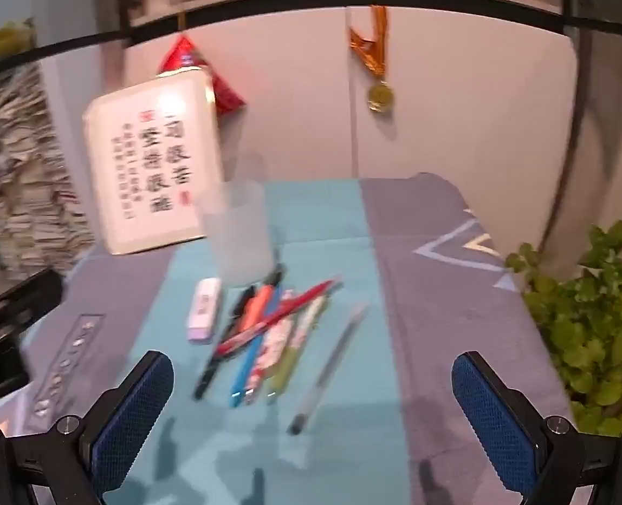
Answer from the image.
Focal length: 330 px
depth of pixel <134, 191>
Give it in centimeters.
42.4 centimeters, roughly.
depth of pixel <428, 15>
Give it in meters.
Around 0.539 meters.
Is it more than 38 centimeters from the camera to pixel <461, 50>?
Yes
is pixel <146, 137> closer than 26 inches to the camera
Yes
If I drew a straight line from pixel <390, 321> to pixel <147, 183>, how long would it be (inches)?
They're about 14.5 inches apart.
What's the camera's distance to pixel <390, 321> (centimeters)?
It's 30.6 centimeters away.
